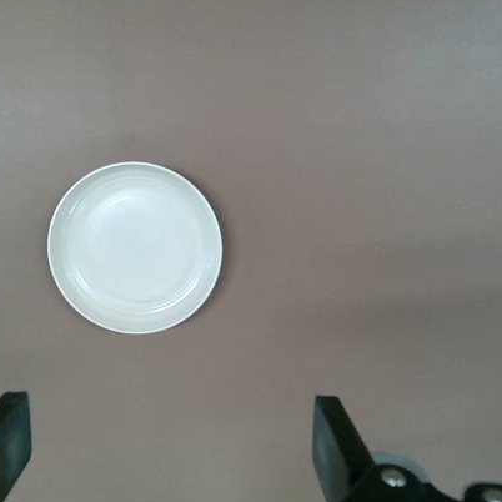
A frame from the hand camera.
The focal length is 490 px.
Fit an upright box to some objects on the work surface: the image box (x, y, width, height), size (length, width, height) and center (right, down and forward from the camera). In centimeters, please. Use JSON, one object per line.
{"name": "white plate", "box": [47, 162, 175, 171], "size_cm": [19.4, 19.4, 1.9], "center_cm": [-13.3, -0.3, 55.5]}

